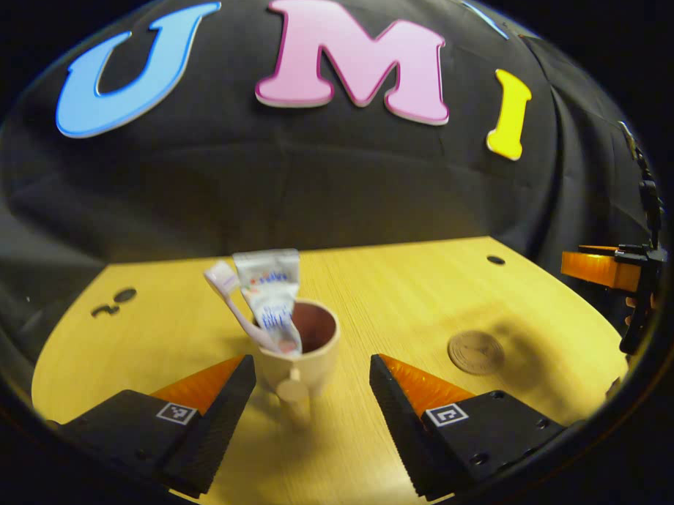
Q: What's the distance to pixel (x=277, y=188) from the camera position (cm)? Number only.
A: 37.2
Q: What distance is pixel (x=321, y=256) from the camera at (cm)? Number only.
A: 48.5
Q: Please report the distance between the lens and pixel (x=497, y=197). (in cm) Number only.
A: 51.8
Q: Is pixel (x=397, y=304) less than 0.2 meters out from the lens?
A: No
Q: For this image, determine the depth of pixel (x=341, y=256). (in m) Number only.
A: 0.493
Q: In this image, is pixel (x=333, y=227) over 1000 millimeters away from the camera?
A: No
